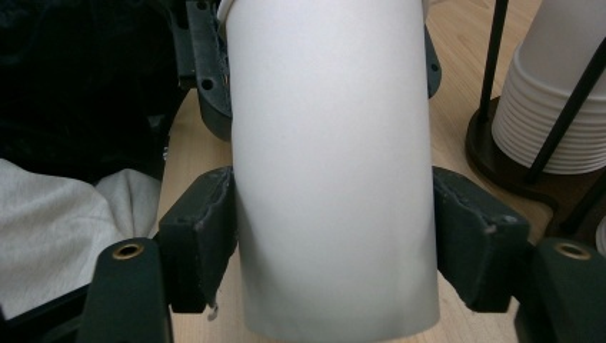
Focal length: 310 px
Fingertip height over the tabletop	4.6 in
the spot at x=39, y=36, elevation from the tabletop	5.5 in
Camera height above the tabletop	8.2 in
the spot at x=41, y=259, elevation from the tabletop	1.4 in
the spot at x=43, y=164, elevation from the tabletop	2.0 in
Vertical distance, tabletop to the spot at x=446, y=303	0.0 in
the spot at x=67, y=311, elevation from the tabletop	0.7 in
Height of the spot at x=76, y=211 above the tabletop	1.3 in
